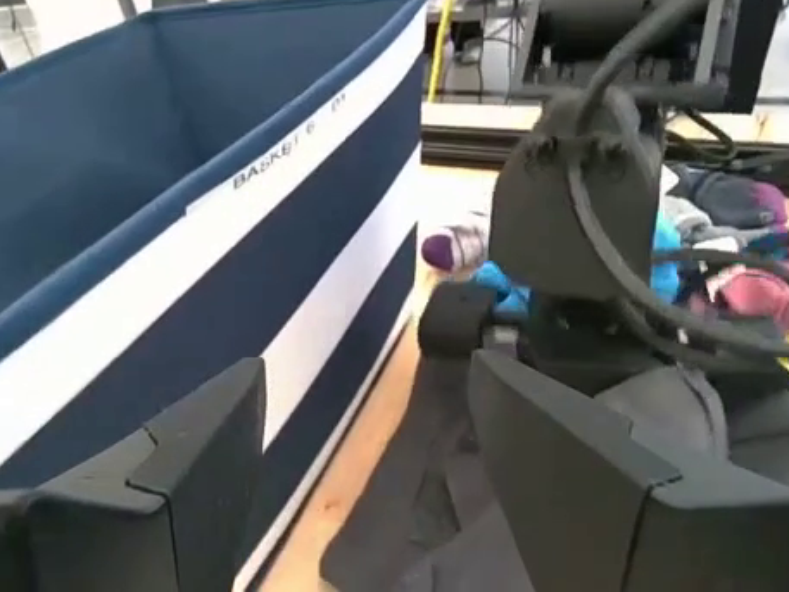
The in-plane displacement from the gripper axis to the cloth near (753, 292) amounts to 294 millimetres right and 82 millimetres down.
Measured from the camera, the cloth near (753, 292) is 392 millimetres away.
